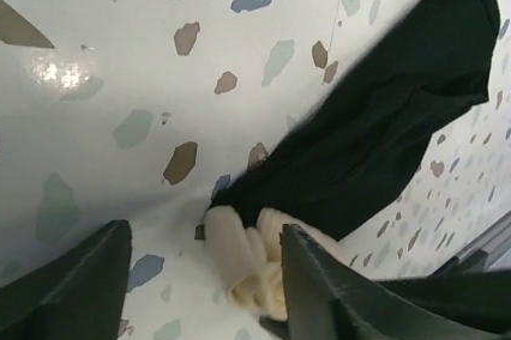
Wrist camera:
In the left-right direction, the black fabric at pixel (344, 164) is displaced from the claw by 61 millimetres to the right.
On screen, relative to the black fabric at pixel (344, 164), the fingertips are lower.
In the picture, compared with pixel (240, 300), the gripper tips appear higher.
